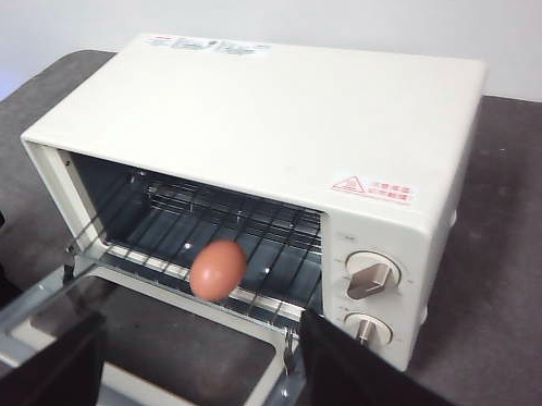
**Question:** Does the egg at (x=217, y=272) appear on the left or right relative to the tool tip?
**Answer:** right

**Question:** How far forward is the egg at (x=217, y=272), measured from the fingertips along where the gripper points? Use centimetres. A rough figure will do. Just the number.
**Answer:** 26

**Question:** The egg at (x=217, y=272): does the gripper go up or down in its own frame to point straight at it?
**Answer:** down

